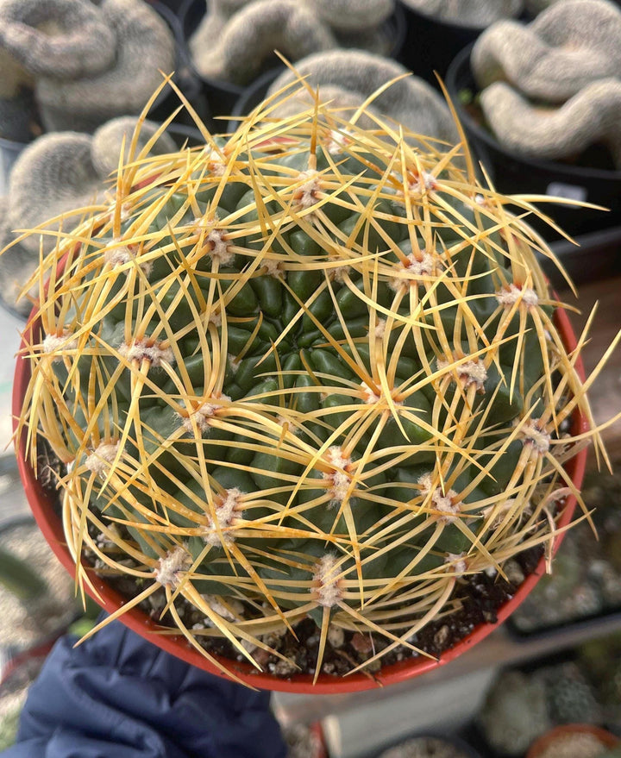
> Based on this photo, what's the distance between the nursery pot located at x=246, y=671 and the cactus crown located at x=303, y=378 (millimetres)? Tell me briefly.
Close to 97 mm.
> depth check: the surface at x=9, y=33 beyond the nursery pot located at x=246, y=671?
Yes.
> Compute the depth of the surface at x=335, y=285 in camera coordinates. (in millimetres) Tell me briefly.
Around 259 mm.
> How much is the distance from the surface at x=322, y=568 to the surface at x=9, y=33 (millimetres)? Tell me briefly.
Looks like 268 mm.
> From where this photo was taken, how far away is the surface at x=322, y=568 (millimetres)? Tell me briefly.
254 mm or so.
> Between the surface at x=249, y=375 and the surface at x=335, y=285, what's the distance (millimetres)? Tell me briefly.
Roughly 33 mm.
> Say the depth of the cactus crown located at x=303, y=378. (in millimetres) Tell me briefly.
Roughly 254 mm.
